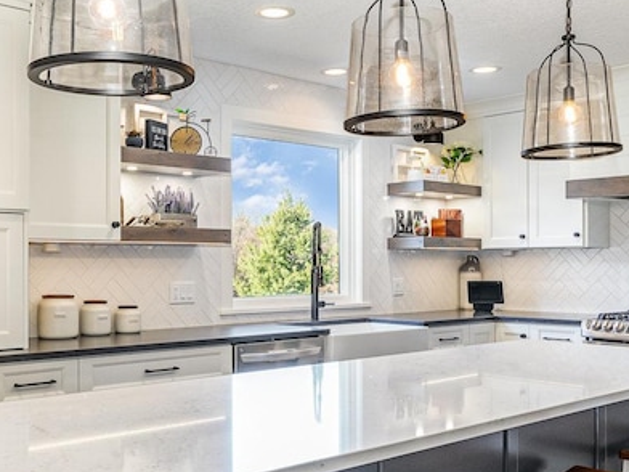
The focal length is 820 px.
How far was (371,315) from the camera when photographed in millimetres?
5498

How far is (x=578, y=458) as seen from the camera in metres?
2.73

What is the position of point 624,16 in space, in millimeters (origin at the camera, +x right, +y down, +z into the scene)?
(1437, -1019, 3962)

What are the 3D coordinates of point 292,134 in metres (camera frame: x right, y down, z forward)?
(-0.15, -0.64, 5.16)

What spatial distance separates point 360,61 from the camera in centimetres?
235

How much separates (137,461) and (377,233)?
4251 millimetres

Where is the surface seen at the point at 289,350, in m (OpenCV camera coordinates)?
(-0.14, 0.59, 4.17)

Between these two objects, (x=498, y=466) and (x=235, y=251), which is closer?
(x=498, y=466)

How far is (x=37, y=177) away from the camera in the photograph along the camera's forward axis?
3512 mm

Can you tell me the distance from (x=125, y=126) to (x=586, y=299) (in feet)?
10.9

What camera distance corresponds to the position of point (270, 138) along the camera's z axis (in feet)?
16.7

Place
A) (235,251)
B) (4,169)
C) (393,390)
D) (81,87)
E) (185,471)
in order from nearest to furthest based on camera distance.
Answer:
(185,471), (81,87), (393,390), (4,169), (235,251)

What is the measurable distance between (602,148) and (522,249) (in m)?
3.01

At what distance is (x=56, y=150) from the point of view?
3.57 m

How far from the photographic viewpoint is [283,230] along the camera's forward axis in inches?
204

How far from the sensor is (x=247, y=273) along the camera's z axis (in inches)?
195

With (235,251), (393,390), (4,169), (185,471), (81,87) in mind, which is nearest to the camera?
(185,471)

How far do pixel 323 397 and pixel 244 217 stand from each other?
2903 mm

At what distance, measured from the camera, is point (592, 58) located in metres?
4.67

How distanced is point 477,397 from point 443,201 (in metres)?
4.02

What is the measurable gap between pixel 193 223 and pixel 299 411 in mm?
2418

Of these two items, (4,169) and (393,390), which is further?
(4,169)

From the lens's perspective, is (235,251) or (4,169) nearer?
(4,169)
